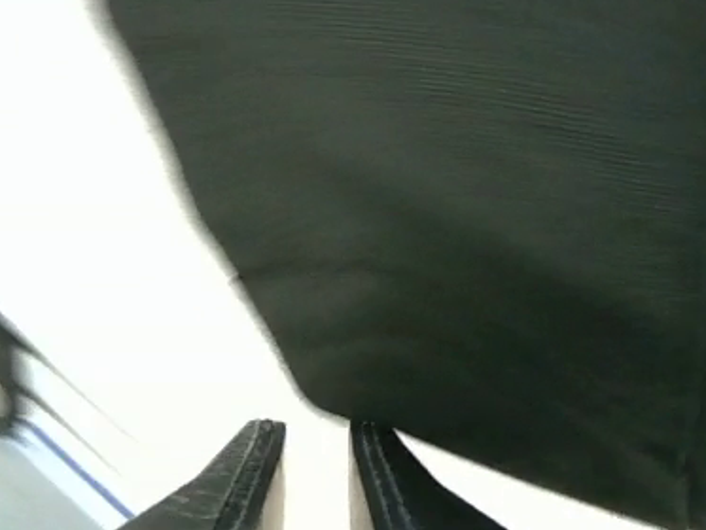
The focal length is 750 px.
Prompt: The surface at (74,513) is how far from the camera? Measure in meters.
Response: About 0.325 meters from the camera.

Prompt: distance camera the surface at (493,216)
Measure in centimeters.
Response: The depth is 11.1 centimeters.

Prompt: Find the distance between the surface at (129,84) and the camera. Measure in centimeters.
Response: The camera is 17.4 centimeters from the surface at (129,84).

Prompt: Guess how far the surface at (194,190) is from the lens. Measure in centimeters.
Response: The camera is 16.9 centimeters from the surface at (194,190).

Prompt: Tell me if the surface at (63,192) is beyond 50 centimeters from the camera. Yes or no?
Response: no

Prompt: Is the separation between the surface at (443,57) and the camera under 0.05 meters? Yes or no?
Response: no

